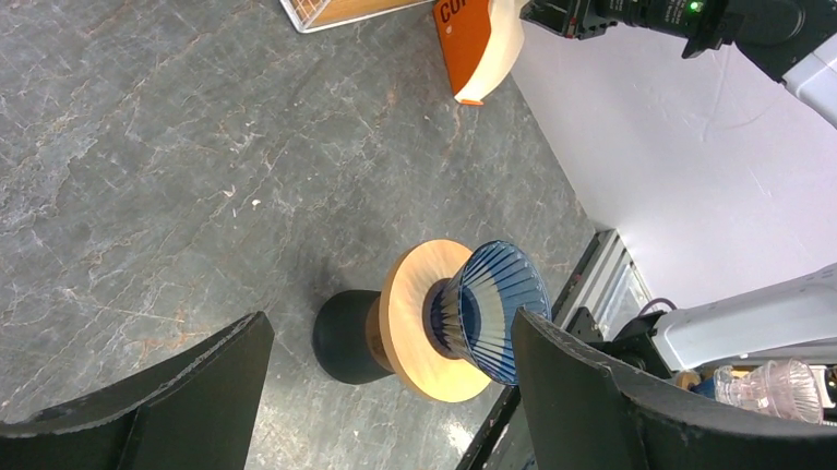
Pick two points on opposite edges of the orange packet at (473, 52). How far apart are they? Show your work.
True span ~ 10.2 cm
Edge pixels: (442, 52), (518, 52)
Span in the image = 518 - 442 = 76 px
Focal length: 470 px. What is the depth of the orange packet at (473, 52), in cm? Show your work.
Distance from the camera = focal length * true span / span in the image = 470 * 10.2 / 76 = 63.1 cm
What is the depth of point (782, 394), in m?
0.70
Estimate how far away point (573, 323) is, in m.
0.71
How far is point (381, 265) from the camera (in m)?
0.50
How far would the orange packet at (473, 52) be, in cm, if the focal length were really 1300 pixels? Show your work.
Distance from the camera = focal length * true span / span in the image = 1300 * 10.2 / 76 = 174.5 cm
